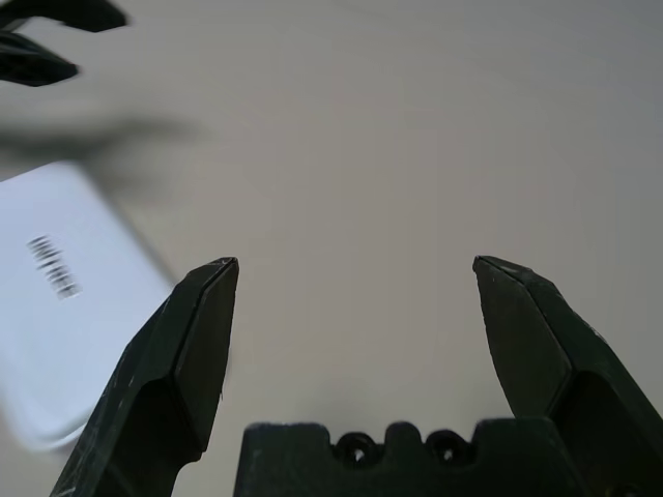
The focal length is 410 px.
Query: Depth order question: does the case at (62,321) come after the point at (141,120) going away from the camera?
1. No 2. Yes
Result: 1. No
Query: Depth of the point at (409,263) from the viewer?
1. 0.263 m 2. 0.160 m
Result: 1. 0.263 m
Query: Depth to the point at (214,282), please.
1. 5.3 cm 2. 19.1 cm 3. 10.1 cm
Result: 3. 10.1 cm
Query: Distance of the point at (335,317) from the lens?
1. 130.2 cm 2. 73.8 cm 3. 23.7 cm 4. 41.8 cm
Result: 3. 23.7 cm
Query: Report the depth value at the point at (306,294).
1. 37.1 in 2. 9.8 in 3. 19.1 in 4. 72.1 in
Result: 2. 9.8 in
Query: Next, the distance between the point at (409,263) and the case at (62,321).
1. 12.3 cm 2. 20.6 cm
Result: 2. 20.6 cm
